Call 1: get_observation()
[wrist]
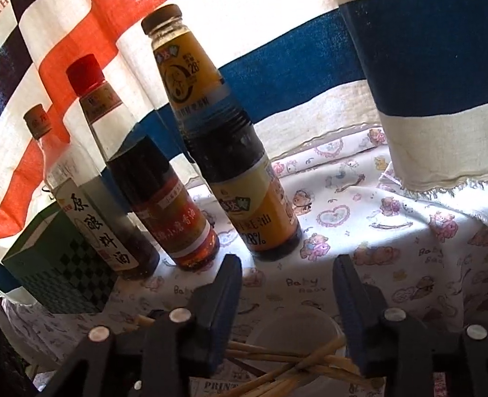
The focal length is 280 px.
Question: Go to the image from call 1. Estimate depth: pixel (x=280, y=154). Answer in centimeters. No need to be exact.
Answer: 28 cm

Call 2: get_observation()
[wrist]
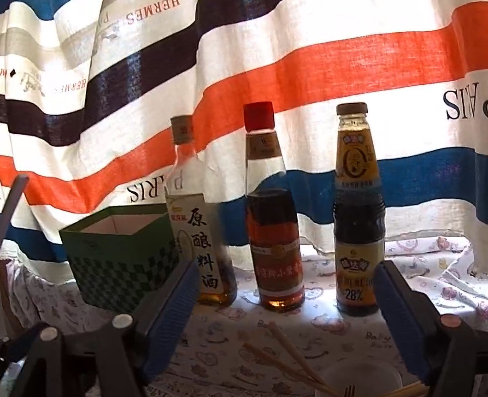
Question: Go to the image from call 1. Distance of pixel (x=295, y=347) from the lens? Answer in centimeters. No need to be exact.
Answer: 28 cm

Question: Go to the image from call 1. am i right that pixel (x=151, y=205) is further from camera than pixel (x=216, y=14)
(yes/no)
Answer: Yes

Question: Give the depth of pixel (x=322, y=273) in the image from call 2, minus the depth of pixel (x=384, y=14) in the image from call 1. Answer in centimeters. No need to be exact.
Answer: 30 cm

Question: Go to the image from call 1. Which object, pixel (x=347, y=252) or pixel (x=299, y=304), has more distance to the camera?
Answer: Pixel (x=299, y=304)

